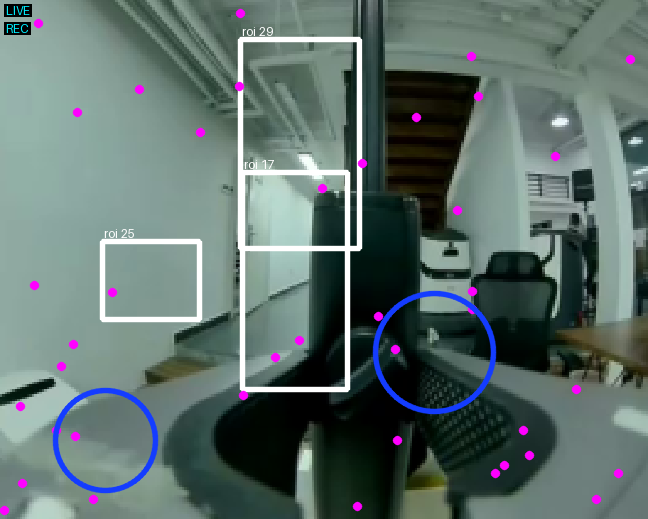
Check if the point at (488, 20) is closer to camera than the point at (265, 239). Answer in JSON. {"estimate": true}
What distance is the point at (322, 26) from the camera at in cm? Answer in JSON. {"estimate_cm": 141}
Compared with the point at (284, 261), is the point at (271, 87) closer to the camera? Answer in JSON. {"estimate": true}
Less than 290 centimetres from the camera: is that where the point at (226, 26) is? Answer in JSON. {"estimate": true}
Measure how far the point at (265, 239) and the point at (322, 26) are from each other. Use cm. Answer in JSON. {"estimate_cm": 278}
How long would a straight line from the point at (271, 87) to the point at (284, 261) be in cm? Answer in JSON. {"estimate_cm": 305}
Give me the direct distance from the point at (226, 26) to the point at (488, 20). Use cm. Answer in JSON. {"estimate_cm": 204}
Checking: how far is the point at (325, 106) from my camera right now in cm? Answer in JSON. {"estimate_cm": 222}
